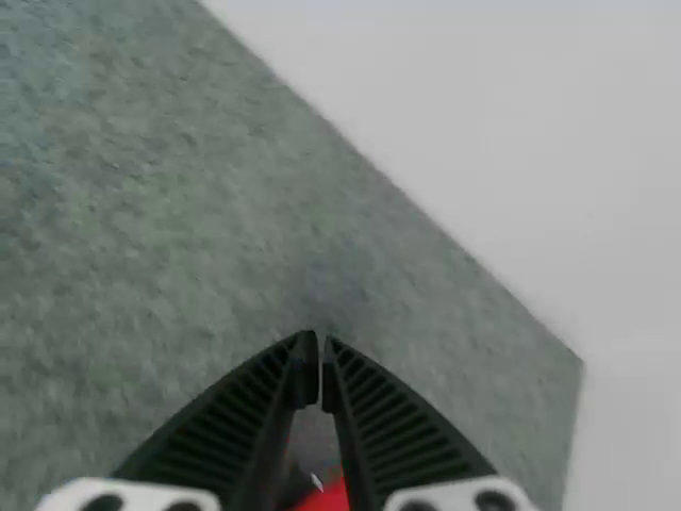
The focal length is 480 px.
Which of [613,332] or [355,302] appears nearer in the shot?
[355,302]

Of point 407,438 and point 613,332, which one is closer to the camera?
point 407,438

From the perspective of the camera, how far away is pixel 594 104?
12.29 inches

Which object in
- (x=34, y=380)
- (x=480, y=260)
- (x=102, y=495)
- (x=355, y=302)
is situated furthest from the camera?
(x=480, y=260)

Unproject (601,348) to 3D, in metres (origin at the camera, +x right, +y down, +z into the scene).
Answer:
(0.280, 0.103, 0.513)

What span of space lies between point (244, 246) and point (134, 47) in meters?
0.15

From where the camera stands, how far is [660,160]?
0.32m

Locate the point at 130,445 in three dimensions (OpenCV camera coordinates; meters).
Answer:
(-0.114, 0.107, 0.267)

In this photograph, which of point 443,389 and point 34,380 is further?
point 443,389

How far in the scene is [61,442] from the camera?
0.25 meters

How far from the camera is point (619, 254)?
40.3 centimetres

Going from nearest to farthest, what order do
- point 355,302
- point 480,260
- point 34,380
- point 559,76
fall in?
point 34,380, point 559,76, point 355,302, point 480,260

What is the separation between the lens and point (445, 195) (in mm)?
425

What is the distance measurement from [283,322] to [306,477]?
104 millimetres

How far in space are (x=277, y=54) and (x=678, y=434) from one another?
46.5 centimetres

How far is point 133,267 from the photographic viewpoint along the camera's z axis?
0.29 m

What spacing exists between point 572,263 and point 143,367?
0.36 metres

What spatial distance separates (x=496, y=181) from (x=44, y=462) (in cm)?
35.5

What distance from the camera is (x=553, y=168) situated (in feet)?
1.19

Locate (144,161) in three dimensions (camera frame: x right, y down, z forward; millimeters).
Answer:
(-121, -56, 304)

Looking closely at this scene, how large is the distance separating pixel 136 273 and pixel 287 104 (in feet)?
0.58

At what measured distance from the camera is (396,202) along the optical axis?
0.43m

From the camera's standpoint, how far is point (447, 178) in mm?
409
